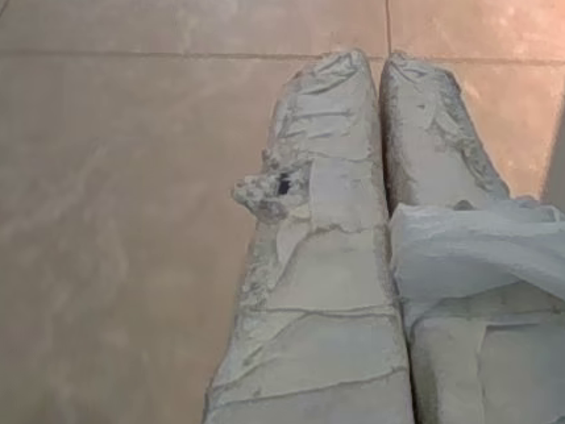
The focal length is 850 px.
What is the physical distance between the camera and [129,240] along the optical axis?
1021 mm

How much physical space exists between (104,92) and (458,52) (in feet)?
1.75

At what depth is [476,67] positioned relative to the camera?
48.95 inches

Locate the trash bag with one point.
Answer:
(548,273)

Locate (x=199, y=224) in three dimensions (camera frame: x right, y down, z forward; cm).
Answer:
(-10.1, 1.4, 104.0)

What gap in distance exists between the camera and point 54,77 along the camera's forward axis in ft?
4.10

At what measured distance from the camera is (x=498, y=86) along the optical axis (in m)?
1.22

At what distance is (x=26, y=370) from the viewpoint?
0.90 metres

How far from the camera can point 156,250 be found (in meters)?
1.01

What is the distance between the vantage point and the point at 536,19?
4.390 ft

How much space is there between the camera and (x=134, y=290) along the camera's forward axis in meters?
0.97

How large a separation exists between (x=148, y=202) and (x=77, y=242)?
0.10m

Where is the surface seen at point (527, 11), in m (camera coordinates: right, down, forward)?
(0.399, -0.327, 1.351)

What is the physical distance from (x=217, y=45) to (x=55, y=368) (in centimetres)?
59.0
